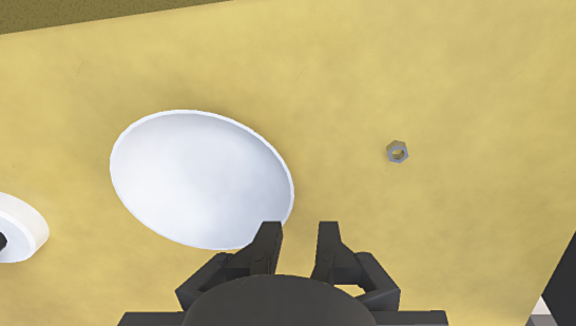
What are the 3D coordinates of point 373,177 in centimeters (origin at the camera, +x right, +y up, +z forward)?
(9.4, -1.5, 33.5)

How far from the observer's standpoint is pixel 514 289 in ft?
1.346

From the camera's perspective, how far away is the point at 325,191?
13.96 inches

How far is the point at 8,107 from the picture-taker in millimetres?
346

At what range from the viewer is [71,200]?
40.8cm

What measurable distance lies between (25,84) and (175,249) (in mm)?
223

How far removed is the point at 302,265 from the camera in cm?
42.9

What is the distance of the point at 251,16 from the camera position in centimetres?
26.2

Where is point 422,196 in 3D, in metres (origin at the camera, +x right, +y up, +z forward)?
(0.150, -0.036, 0.341)

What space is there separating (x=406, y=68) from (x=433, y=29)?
0.038 m

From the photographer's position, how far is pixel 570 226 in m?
0.336

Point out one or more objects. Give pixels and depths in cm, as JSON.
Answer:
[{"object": "nut", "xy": [397, 156], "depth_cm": 31.1}, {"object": "bowl", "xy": [200, 178], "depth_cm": 36.1}]

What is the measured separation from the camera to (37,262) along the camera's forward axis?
47.8cm
